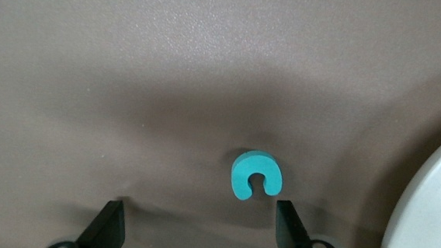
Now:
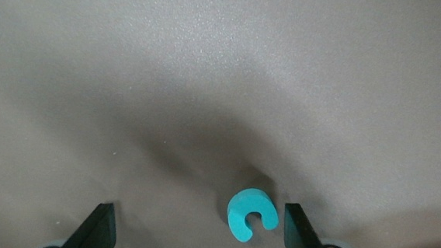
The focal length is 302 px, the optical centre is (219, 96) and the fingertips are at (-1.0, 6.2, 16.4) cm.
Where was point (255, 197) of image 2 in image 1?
[259, 158]
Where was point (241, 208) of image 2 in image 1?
[246, 166]
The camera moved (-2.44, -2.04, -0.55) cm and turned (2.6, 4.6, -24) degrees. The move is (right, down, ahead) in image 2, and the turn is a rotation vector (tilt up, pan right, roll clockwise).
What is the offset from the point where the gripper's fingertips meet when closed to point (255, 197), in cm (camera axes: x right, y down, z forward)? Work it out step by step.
In image 1: (259, 158)
Lens distortion: small
Corrected for the turn = (259, 158) rotated by (-2.6, -4.6, 24) degrees = (204, 178)
Disparity in x = 204 - 255 = -51 px
Pixels from centre = 204 - 219 = -15 px
Depth = (focal length * move right - pixels from centre * move ahead) / disparity = (302 * (-2.44) - (-15) * (-0.55)) / (-51) = (-736.88 - 8.25) / (-51) = -745.13 / (-51) = 14.6 cm
Right of the camera = (x - centre x) * depth / focal length = (255 - 219) * 14.6 / 302 = 1.7 cm
Down from the camera = (y - centre y) * depth / focal length = (197 - 96) * 14.6 / 302 = 4.9 cm
Offset = (right, down, depth) - fingertips = (1.7, 4.9, 14.6) - (-1.0, 6.2, 16.4) = (2.7, -1.3, -1.8) cm
If I closed now, would that point be between the fingertips? maybe
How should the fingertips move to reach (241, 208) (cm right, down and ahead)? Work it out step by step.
In image 1: (246, 166)
Lens distortion: small
Corrected for the turn = (246, 166) rotated by (-2.6, -4.6, 24) degrees = (189, 180)
Disparity in x = 189 - 241 = -52 px
Pixels from centre = 189 - 219 = -30 px
Depth = (focal length * move right - pixels from centre * move ahead) / disparity = (302 * (-2.44) - (-30) * (-0.55)) / (-52) = (-736.88 - 16.5) / (-52) = -753.38 / (-52) = 14.5 cm
Right of the camera = (x - centre x) * depth / focal length = (241 - 219) * 14.5 / 302 = 1.1 cm
Down from the camera = (y - centre y) * depth / focal length = (208 - 96) * 14.5 / 302 = 5.4 cm
Offset = (right, down, depth) - fingertips = (1.1, 5.4, 14.5) - (-1.0, 6.2, 16.4) = (2.1, -0.8, -1.9) cm
If I closed now, would that point be between the fingertips? maybe
